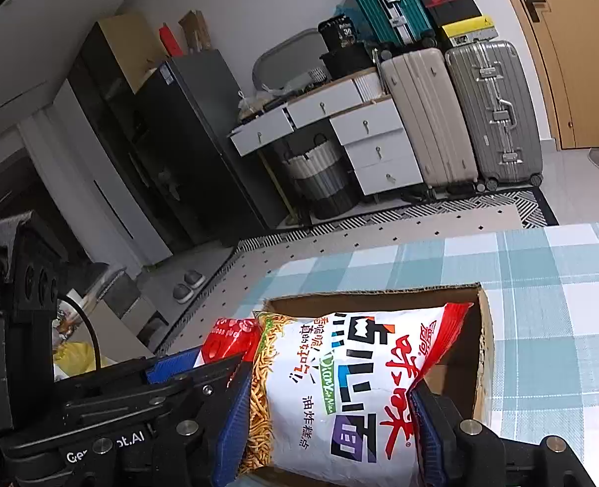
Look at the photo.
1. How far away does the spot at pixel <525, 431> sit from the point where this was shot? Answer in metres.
0.167 m
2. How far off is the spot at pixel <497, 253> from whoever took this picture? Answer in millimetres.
369 mm
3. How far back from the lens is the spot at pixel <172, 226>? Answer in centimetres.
314.6 cm
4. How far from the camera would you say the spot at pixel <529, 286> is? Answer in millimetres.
293 mm
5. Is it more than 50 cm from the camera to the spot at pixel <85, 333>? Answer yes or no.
yes
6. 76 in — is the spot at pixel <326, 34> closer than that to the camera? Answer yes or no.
yes
